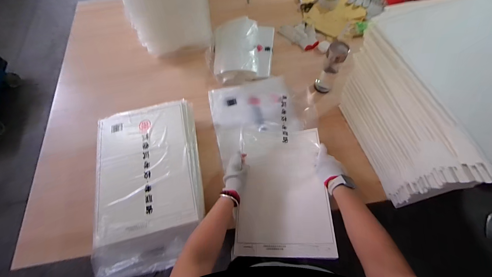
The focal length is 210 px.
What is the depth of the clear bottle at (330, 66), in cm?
73.8
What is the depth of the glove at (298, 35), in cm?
91.8
